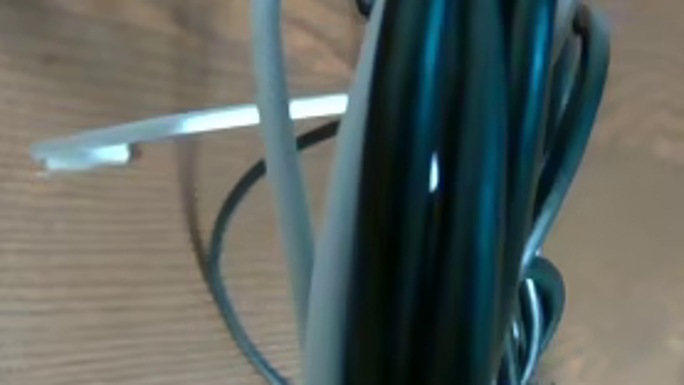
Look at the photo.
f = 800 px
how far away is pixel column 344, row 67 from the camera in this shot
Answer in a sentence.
It's roughly 35.6 centimetres from the lens.
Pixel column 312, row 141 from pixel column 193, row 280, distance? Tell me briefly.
Looks like 8.0 centimetres.
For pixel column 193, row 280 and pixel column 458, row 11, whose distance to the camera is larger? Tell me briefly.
Probably pixel column 193, row 280.
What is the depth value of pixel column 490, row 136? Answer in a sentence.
Its depth is about 6.5 centimetres.
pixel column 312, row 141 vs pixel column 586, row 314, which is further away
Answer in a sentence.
Pixel column 586, row 314, it's more distant.
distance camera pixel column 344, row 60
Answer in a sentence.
Pixel column 344, row 60 sits about 35.5 centimetres away.
